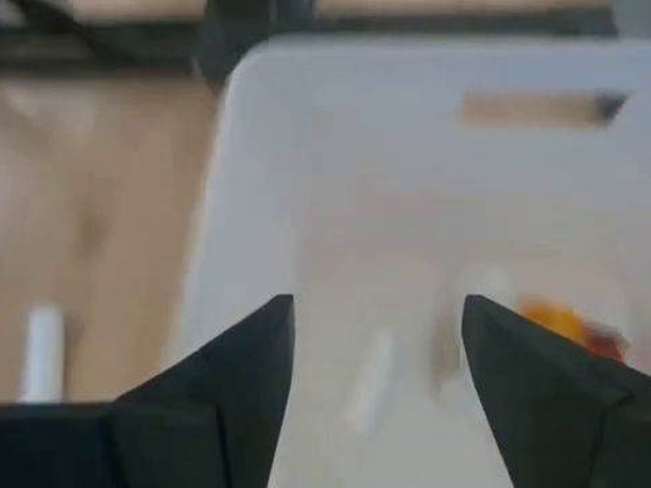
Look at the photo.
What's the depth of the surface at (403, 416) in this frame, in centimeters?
around 32.9 cm
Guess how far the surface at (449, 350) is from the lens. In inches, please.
around 13.6 in
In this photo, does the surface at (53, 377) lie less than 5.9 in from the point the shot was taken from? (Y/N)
N
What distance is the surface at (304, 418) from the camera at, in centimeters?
around 33.5 cm
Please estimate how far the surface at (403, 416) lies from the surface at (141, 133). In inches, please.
around 14.5 in
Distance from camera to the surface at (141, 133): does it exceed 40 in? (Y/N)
N
